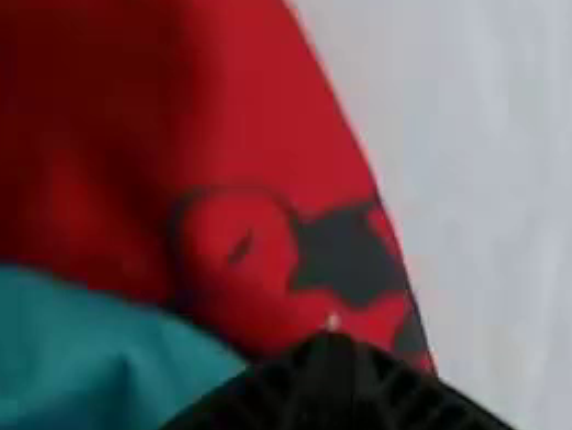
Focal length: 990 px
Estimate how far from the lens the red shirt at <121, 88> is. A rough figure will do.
It's about 18 centimetres away.

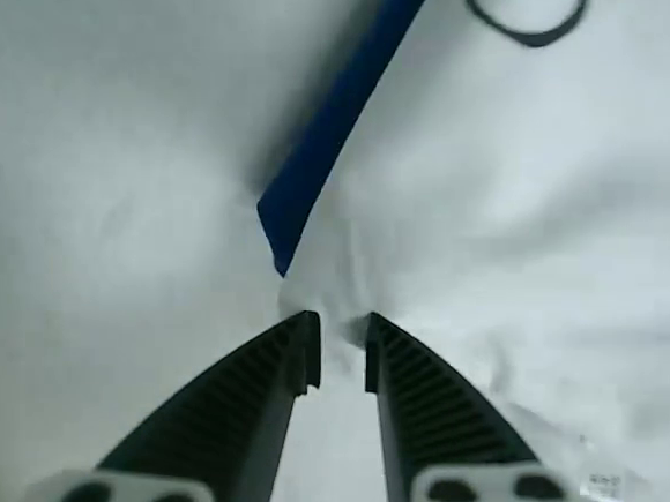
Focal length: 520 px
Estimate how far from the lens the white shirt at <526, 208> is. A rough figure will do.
It's about 15 centimetres away.

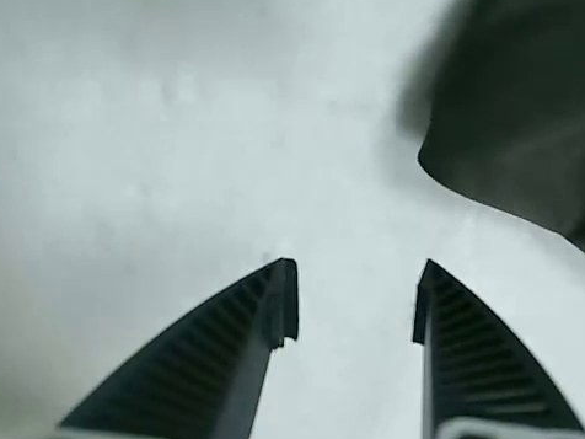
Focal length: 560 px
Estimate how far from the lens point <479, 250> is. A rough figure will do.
It's about 20 centimetres away.

